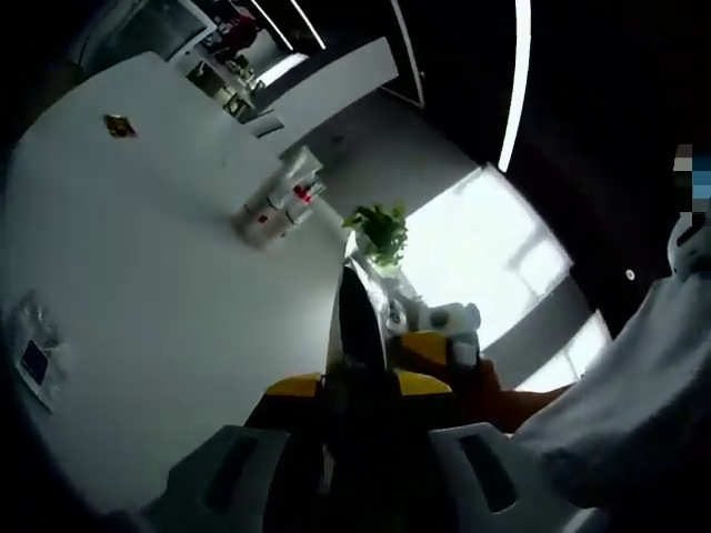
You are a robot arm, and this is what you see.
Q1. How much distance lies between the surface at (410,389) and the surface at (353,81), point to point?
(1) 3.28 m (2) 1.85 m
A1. 1

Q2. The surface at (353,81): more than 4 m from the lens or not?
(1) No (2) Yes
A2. 1

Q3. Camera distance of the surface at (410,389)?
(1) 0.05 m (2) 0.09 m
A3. 2

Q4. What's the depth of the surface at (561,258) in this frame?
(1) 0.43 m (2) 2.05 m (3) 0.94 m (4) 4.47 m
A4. 2

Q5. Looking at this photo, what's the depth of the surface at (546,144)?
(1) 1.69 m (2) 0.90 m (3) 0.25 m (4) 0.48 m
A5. 1

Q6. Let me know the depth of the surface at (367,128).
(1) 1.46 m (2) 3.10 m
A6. 2

